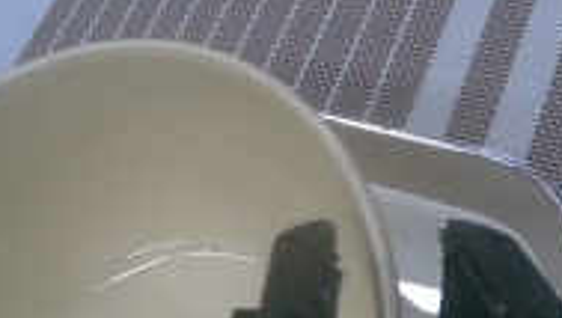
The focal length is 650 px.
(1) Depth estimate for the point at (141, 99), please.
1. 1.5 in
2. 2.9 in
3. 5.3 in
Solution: 3
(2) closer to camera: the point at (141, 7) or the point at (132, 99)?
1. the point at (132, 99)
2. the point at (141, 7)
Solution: 1
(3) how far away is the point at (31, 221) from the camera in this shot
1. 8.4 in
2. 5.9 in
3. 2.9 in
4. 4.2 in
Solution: 2
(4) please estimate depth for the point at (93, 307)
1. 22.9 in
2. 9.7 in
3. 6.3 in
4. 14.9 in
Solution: 3
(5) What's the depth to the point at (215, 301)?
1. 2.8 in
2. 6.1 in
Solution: 2
